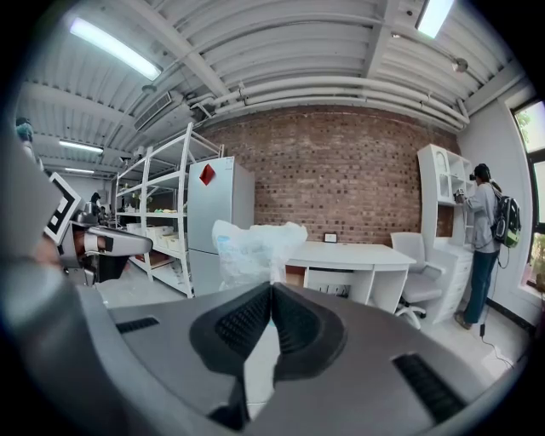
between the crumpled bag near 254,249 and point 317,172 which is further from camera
Point 317,172.

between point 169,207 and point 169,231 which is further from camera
Point 169,207.

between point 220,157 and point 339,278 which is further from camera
Point 220,157.

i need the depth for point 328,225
1.38 m.

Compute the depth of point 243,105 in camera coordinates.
1.33 m.

